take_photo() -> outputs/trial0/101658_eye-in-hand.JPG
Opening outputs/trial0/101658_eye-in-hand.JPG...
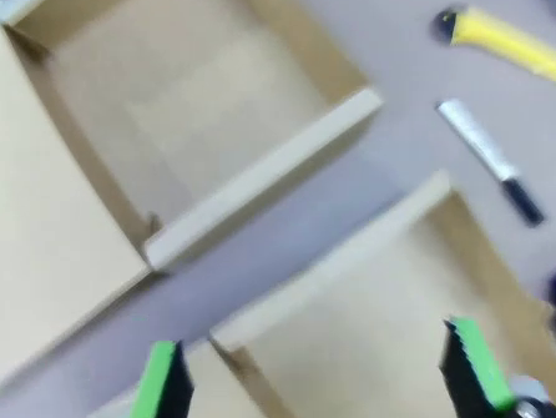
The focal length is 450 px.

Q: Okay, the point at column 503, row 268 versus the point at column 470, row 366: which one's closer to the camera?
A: The point at column 470, row 366
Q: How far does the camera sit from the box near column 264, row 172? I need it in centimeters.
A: 27.1 cm
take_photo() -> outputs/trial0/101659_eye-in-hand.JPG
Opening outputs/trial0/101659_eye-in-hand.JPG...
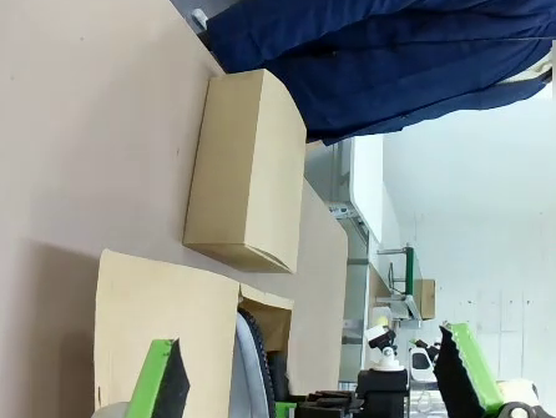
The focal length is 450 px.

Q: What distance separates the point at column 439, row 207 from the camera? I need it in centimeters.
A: 361.9 cm
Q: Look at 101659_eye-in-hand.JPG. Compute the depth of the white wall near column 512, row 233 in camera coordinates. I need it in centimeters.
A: 341.3 cm
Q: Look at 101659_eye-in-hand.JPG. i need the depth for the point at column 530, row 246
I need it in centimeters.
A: 331.4 cm
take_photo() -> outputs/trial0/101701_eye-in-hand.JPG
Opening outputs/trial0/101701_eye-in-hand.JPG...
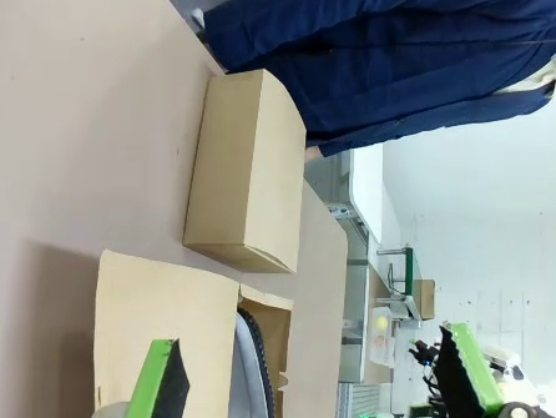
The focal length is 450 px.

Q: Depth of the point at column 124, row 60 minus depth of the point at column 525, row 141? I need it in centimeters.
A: -230.5 cm
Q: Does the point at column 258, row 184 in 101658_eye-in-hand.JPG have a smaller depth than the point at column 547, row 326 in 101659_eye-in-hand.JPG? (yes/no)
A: Yes
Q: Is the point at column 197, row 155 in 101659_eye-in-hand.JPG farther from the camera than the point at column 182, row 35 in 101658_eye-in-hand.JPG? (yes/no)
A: Yes
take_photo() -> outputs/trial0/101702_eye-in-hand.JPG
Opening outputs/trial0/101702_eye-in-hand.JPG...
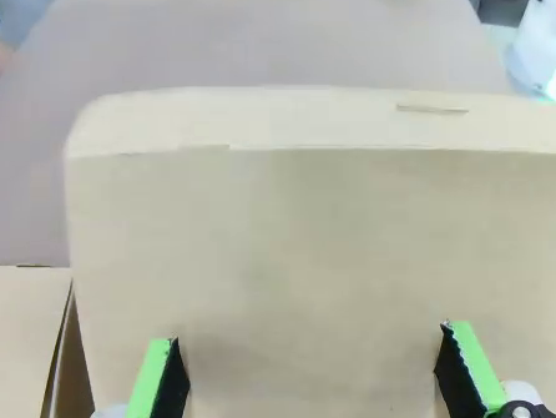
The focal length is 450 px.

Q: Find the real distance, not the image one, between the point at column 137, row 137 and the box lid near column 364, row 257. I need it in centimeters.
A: 7.4 cm
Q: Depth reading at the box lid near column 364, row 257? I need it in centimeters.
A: 12.5 cm
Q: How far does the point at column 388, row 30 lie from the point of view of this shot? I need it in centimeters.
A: 48.1 cm
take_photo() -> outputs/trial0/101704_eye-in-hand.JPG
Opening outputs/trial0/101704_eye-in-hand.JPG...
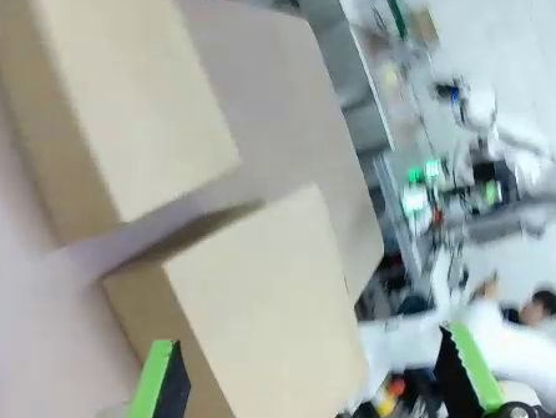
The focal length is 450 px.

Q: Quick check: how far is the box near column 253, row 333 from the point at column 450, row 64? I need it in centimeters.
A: 320.2 cm
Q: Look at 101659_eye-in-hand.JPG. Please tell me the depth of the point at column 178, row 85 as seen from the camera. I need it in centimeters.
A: 55.1 cm
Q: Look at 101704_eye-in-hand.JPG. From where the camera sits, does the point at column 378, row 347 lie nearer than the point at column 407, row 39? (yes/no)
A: Yes
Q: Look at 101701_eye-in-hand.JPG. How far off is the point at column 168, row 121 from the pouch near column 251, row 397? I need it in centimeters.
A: 34.7 cm
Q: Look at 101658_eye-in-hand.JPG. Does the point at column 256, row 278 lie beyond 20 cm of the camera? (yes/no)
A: Yes
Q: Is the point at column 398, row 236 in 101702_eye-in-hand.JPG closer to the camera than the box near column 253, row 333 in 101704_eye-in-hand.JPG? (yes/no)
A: Yes
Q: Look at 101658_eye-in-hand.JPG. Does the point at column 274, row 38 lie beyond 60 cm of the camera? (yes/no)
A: No
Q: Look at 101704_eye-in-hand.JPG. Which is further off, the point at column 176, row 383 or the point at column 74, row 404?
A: The point at column 74, row 404
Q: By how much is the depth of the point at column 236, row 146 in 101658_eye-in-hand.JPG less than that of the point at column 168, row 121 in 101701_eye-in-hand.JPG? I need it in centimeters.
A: 16.7 cm
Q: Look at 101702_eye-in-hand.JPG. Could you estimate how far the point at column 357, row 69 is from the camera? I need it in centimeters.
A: 44.2 cm
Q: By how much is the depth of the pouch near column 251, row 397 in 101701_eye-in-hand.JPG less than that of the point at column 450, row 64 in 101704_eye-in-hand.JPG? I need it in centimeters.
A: 256.8 cm
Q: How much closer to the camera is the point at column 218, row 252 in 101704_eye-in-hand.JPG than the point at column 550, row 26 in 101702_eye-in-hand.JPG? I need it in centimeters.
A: 13.9 cm
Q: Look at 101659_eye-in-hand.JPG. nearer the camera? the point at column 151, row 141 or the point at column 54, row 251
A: The point at column 54, row 251
